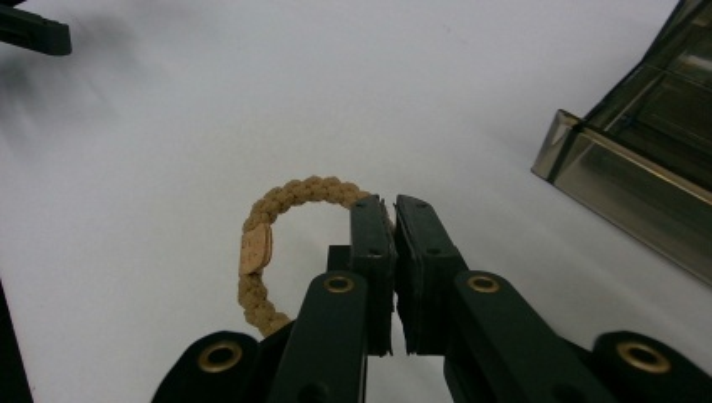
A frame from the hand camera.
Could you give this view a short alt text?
Black gripper over a tan braided loop
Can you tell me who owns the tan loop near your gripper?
I can't tell who owns it from what I see.
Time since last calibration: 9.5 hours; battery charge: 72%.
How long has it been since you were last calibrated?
It has been 9.5 hours since my last calibration.
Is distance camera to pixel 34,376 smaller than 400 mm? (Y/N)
Y.
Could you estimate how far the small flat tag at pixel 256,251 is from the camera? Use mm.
105
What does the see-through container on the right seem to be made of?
Tinted clear plastic
